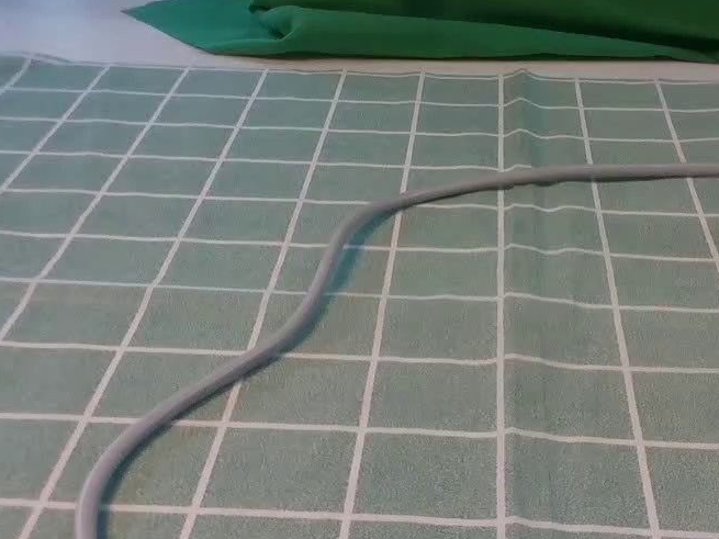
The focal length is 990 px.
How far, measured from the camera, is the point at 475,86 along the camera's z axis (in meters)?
0.58

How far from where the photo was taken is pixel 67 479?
0.33 m

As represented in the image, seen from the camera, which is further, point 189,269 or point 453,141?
point 453,141

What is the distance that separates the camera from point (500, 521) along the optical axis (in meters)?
0.30

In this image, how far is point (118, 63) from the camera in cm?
62.2

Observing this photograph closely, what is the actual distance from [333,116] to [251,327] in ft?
0.62

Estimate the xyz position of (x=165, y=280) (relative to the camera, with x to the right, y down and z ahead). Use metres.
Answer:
(-0.080, 0.005, 0.421)

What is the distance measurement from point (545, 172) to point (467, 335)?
0.14 meters

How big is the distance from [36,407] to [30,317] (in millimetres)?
57

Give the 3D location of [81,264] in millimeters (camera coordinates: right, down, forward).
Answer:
(-117, -2, 435)

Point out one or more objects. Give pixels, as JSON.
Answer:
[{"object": "cord", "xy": [343, 240]}]

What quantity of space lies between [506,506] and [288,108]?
1.026ft

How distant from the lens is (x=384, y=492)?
31.6 cm

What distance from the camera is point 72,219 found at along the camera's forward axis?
467mm

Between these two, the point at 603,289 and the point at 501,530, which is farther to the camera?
the point at 603,289

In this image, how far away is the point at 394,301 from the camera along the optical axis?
15.80 inches

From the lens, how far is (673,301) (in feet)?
1.29

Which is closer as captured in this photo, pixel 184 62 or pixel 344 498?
pixel 344 498
